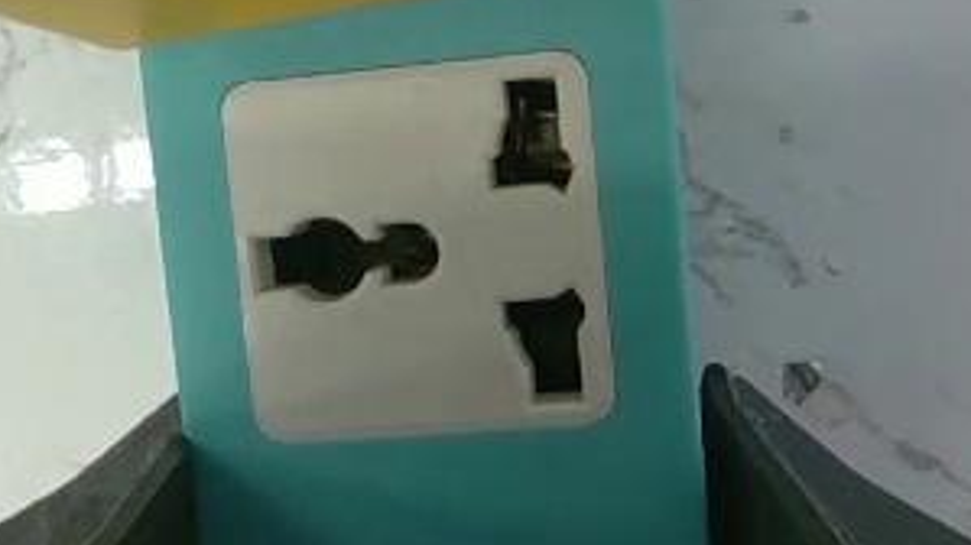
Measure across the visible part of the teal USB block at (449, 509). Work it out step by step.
Actual size ≈ 4.7 cm
Endpoints: (202, 537), (702, 481)
Size in the image = √((702 − 202)² + (537 − 481)²) = 503 px
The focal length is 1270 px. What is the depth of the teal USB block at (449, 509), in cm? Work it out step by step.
Distance = focal length × actual size / size in the image = 1270 × 4.7 / 503 = 11.9 cm
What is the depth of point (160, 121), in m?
0.120
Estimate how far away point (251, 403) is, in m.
0.119
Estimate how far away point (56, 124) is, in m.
0.168
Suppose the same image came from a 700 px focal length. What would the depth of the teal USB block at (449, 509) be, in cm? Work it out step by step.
Distance = focal length × actual size / size in the image = 700 × 4.7 / 503 = 6.5 cm
